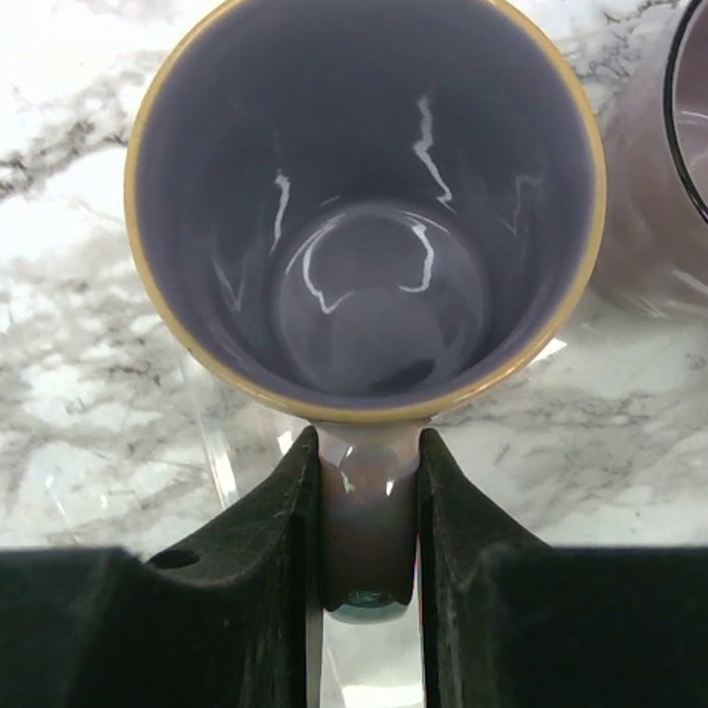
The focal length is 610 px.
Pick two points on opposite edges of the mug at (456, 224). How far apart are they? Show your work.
Real size ≈ 8.0 cm
Opposite edges: (207, 366), (601, 143)
Size in the image = √((601 − 207)² + (366 − 143)²) = 453 px
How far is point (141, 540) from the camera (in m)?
0.220
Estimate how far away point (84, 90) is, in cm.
22.6
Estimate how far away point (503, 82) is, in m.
0.118
